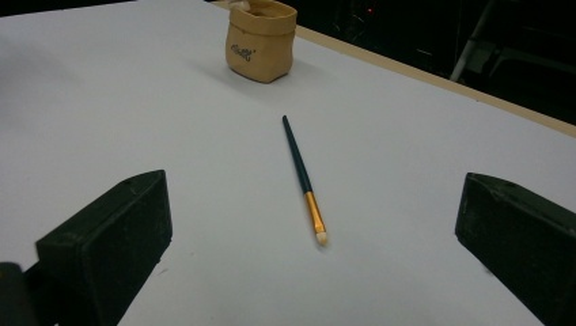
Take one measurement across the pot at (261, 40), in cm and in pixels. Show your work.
Real span ≈ 8.0 cm
Opposite edges: (226, 42), (292, 42)
Apparent span = 292 − 226 = 66 px
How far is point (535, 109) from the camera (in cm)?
87.2
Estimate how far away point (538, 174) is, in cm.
26.9
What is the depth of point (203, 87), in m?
0.34
